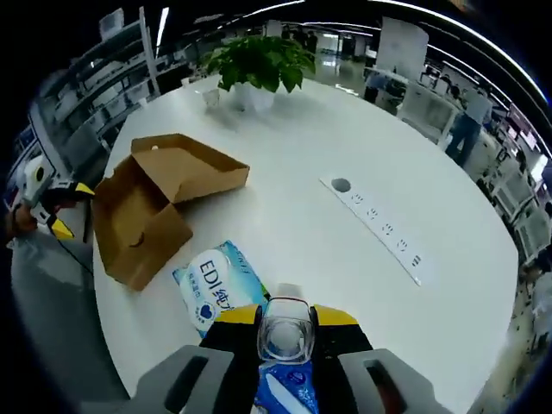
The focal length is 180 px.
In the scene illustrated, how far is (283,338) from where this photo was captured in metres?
0.080

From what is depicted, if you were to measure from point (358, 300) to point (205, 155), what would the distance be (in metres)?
0.430

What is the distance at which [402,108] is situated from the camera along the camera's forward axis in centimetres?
111.7

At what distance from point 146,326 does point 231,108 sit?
0.739 m

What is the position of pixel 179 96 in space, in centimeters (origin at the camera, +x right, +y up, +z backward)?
(-69.4, 82.5, -82.9)

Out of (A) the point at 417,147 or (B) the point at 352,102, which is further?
(B) the point at 352,102

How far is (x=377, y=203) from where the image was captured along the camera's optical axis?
33.7 cm

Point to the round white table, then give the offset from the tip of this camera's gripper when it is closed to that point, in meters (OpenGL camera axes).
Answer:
(285, 207), offset (-0.013, 0.082, -0.200)

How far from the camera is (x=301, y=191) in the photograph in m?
0.350

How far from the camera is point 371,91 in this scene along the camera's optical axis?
2.653m

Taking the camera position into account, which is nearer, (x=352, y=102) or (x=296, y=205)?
(x=296, y=205)

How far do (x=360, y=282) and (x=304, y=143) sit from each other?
1.176 ft

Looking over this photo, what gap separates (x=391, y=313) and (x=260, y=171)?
368mm

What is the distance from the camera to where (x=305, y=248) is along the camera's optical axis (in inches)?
11.21

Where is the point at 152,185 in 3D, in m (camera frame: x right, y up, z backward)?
(-0.332, 0.092, -0.358)

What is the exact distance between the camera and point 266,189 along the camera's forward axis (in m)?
0.351

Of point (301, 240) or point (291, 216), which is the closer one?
point (301, 240)

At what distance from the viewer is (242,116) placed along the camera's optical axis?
0.541m

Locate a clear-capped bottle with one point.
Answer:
(283, 345)
